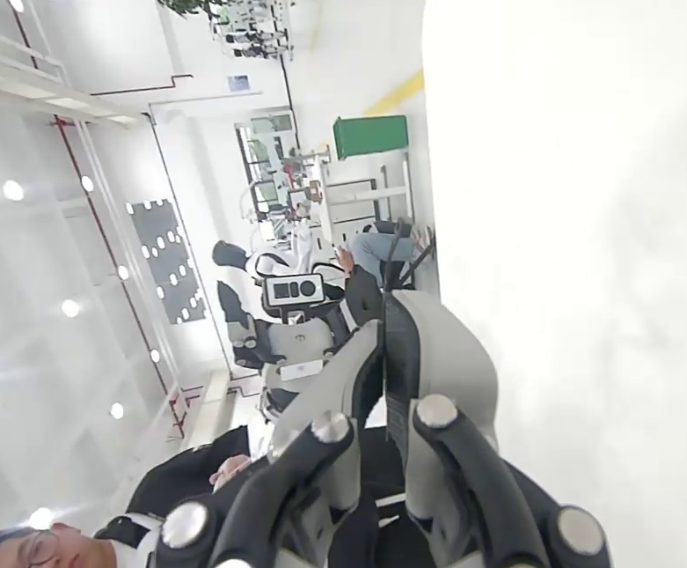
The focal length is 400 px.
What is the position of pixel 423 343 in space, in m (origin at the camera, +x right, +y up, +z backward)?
(0.021, -0.016, -0.100)

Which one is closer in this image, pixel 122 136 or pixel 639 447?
pixel 639 447

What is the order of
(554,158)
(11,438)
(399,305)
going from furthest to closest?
(11,438)
(554,158)
(399,305)

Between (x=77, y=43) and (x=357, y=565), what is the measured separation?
303.66 inches

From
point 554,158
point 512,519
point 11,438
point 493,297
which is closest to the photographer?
point 512,519

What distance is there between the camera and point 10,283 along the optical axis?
503.1 centimetres

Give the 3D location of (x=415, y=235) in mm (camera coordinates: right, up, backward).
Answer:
(565, 346, -2977)

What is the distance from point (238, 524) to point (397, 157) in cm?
306.8

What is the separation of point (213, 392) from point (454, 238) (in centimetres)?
685.2

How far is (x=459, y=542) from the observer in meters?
0.069

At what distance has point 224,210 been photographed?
7031 mm

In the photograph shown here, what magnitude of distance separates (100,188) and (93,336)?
8.305 ft

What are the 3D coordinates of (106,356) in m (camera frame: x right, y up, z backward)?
(-3.345, -1.081, -5.917)

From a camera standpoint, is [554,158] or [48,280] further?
[48,280]

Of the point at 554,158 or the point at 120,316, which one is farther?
the point at 120,316

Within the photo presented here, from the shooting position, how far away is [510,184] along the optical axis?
34.7 cm

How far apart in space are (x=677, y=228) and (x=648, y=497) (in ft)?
0.572

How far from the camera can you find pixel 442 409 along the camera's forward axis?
82 millimetres

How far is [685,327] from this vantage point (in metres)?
0.190

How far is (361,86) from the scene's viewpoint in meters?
3.510

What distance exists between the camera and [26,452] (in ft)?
15.004

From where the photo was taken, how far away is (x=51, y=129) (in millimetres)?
6345

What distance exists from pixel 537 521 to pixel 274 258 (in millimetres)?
3048
